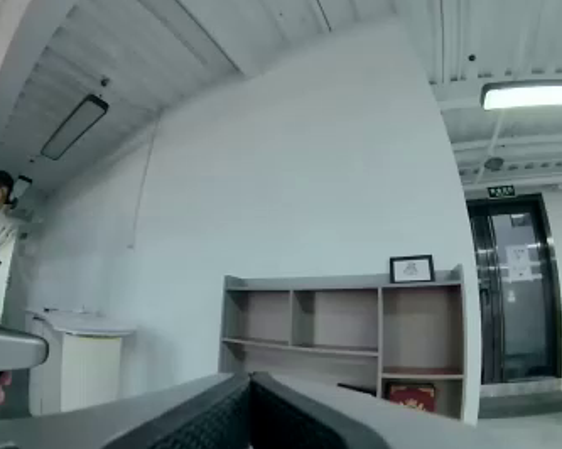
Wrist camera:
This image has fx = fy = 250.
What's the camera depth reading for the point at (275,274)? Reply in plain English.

Its depth is about 3.6 feet.

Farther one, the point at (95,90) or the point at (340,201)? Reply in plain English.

The point at (95,90) is the farther one.

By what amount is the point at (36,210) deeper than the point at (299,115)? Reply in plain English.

Estimated 7.4 feet.

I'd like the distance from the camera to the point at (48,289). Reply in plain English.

Somewhere near 7.7 feet.

